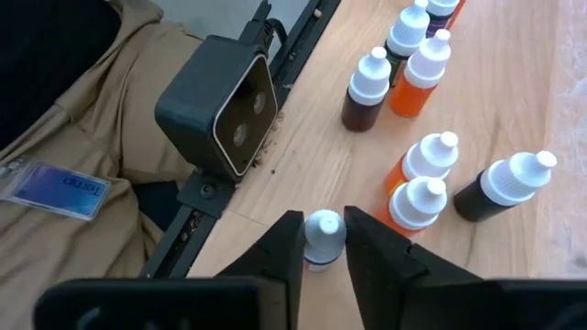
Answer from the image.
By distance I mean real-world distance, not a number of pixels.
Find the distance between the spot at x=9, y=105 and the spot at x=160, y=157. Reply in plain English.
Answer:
Somewhere around 14 centimetres.
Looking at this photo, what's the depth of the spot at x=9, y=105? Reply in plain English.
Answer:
The spot at x=9, y=105 sits about 26 centimetres away.
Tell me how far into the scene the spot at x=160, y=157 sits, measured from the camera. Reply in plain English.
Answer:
35 centimetres.
